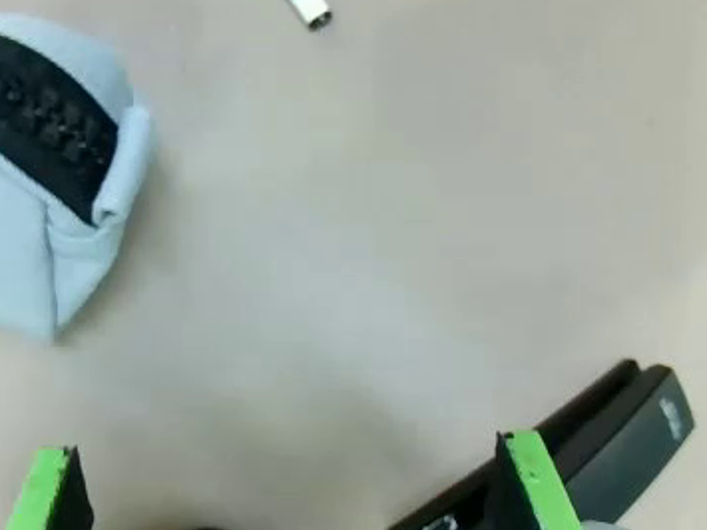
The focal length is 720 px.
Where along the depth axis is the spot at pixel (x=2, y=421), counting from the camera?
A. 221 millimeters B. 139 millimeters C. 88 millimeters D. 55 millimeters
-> A
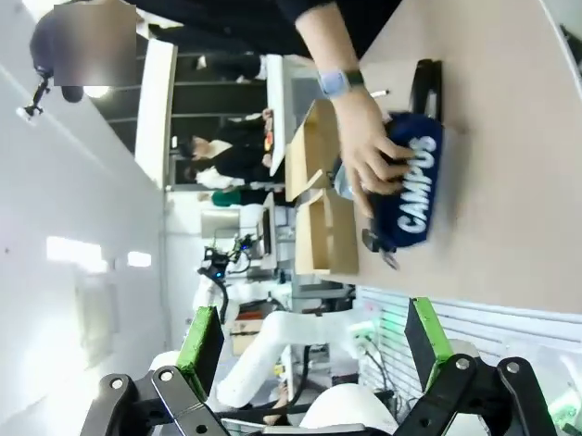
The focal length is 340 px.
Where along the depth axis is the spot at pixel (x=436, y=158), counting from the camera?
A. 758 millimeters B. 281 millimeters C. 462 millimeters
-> C
